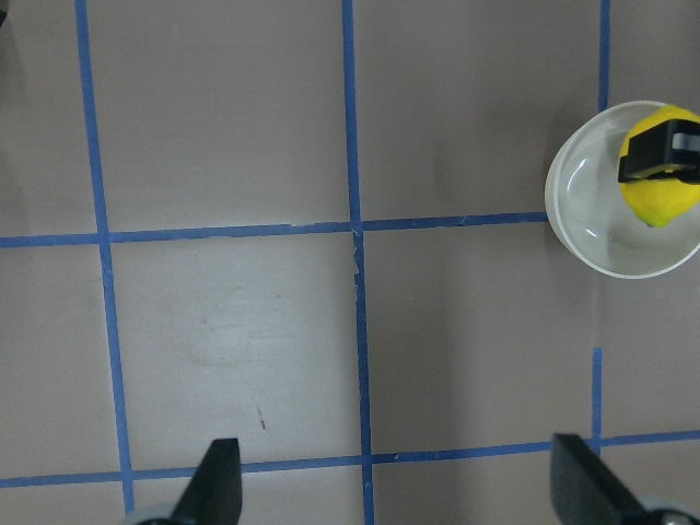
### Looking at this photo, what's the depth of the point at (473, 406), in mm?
518 millimetres.

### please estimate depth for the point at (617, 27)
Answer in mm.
482 millimetres.

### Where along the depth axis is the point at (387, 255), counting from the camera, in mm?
496 millimetres.

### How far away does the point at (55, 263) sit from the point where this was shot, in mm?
481 millimetres.

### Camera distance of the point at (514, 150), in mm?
491 millimetres.

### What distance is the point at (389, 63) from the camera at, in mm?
475 millimetres.

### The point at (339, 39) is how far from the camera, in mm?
470 millimetres.

